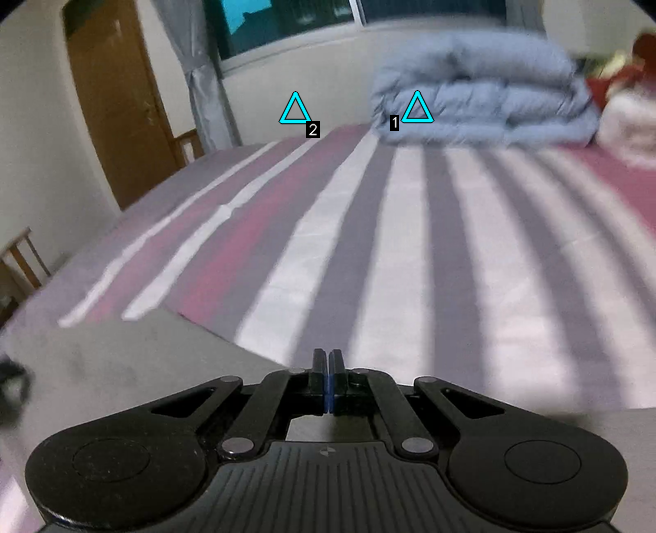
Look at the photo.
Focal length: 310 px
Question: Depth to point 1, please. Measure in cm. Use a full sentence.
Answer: From where the picture was taken, point 1 is about 54.2 centimeters away.

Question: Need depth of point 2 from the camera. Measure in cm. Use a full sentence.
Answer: From the viewpoint of this photo, point 2 is 139.0 centimeters away.

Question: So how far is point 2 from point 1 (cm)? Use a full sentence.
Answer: The distance from point 2 to point 1 is 106.9 centimeters.

